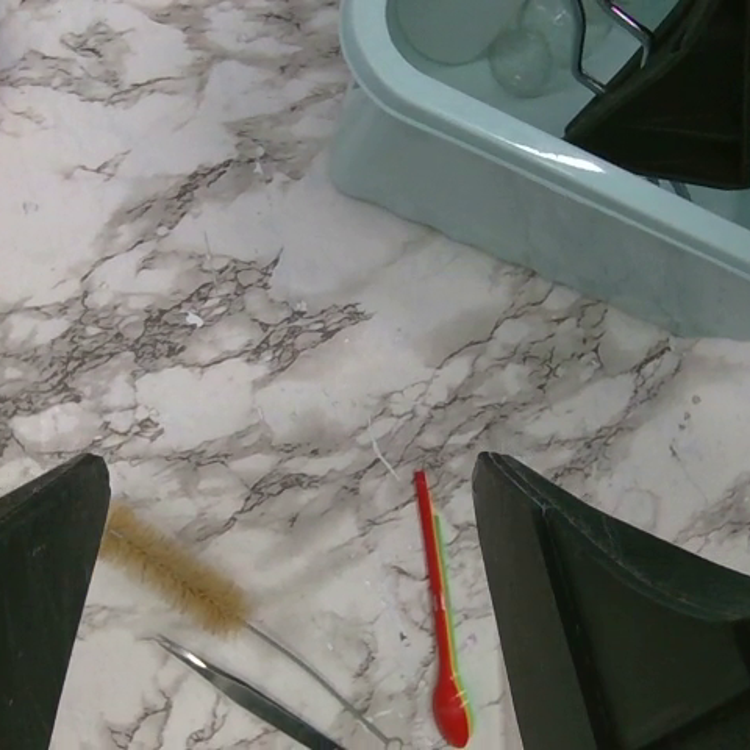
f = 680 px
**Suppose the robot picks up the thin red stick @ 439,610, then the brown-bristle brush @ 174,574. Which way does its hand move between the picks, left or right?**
Left.

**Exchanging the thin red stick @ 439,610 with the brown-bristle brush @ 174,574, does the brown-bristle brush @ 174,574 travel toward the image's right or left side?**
Right.

